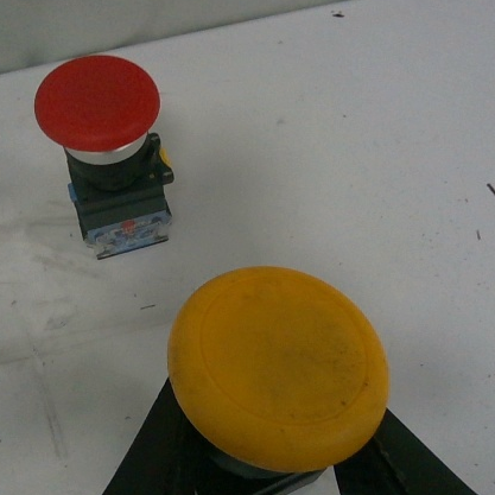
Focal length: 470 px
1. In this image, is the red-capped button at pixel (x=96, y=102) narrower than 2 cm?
Nope.
